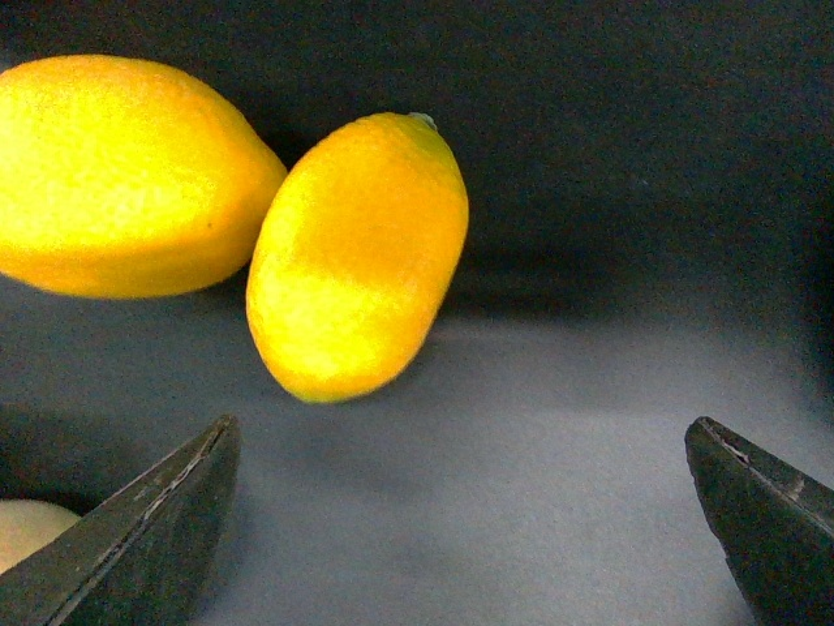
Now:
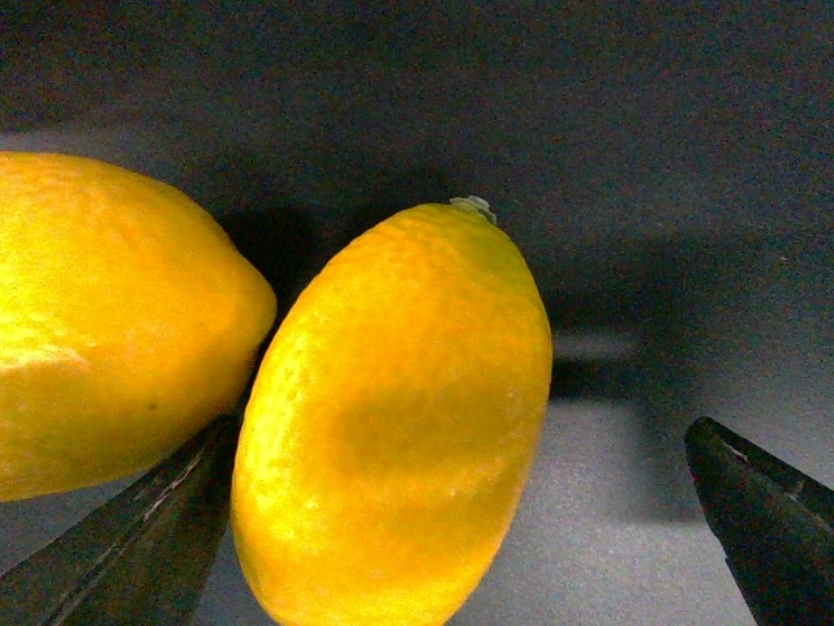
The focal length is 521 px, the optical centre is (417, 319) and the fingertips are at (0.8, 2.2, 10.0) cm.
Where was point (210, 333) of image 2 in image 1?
[249, 185]
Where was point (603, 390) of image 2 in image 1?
[532, 309]
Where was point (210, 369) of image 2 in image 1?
[247, 209]
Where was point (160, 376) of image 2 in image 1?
[217, 206]
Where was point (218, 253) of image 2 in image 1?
[256, 140]
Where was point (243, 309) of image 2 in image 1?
[269, 176]
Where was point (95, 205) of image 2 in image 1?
[185, 93]
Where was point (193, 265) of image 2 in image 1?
[241, 141]
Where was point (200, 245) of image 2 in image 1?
[245, 131]
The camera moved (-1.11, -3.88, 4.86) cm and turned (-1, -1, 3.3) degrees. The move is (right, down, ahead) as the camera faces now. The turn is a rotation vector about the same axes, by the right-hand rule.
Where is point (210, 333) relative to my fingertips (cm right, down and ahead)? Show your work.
In image 1: (249, 185)
Lens distortion: small
With the camera's turn undone = (249, 185) rotated by (1, 1, -3.3) degrees = (251, 186)
Disparity in y = 186 - 333 = -147 px
Pixels from centre = 186 - 319 = -133 px
Depth = (focal length · move down - pixels from centre · move ahead) / disparity = (521 · (-3.88) - (-133) · 4.86) / (-147) = (-2021.48 - (-646.38)) / (-147) = -1375.1 / (-147) = 9.4 cm
Right of the camera = (x - centre x) · depth / focal length = (210 - 417) · 9.4 / 521 = -3.7 cm
Down from the camera = (y - centre y) · depth / focal length = (333 - 319) · 9.4 / 521 = 0.3 cm
From the fingertips = (right, down, depth) - fingertips = (-3.7, 0.3, 9.4) - (0.8, 2.2, 10.0) = (-4.5, -1.9, -0.6) cm
Is that point where the fingertips would close? no
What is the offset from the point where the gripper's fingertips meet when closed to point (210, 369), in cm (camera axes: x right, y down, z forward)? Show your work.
In image 1: (247, 209)
Lens distortion: small
With the camera's turn undone = (247, 209) rotated by (1, 1, -3.3) degrees = (250, 210)
Disparity in y = 210 - 369 = -159 px
Pixels from centre = 210 - 319 = -109 px
Depth = (focal length · move down - pixels from centre · move ahead) / disparity = (521 · (-3.88) - (-109) · 4.86) / (-159) = (-2021.48 - (-529.74)) / (-159) = -1491.74 / (-159) = 9.4 cm
Right of the camera = (x - centre x) · depth / focal length = (210 - 417) · 9.4 / 521 = -3.7 cm
Down from the camera = (y - centre y) · depth / focal length = (369 - 319) · 9.4 / 521 = 0.9 cm
From the fingertips = (right, down, depth) - fingertips = (-3.7, 0.9, 9.4) - (0.8, 2.2, 10.0) = (-4.5, -1.3, -0.6) cm
Is that point where the fingertips would close? maybe
